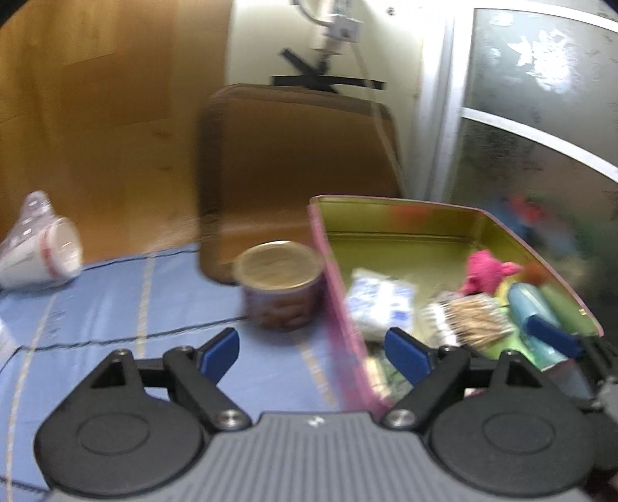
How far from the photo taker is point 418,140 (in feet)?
1.880

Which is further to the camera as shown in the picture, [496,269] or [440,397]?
[496,269]

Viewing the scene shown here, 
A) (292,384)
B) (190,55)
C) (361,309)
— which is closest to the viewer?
(292,384)

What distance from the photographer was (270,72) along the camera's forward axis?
0.386 meters

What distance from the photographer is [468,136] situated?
503 mm

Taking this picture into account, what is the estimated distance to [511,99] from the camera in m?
0.383

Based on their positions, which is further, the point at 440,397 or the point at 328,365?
the point at 328,365

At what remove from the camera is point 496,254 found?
0.401 metres

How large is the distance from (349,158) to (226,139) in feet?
0.683

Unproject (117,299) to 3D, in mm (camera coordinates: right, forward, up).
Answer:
(-239, 287, -41)

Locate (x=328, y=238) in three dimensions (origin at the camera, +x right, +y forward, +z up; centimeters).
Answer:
(1.8, 42.0, 3.9)

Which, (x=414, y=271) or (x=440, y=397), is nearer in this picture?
(x=440, y=397)

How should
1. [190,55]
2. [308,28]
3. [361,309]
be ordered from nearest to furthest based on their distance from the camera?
1. [361,309]
2. [190,55]
3. [308,28]

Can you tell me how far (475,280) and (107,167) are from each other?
1.816 feet

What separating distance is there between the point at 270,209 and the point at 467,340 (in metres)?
0.350

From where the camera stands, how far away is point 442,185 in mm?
594

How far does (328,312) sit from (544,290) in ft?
0.993

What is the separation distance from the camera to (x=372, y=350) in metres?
0.250

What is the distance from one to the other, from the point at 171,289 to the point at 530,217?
0.599 meters

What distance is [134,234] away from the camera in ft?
1.315

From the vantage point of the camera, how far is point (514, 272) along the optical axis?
322 millimetres

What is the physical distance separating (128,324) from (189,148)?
282mm

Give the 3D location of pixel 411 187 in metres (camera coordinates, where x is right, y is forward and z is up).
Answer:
(0.224, 0.635, 0.182)
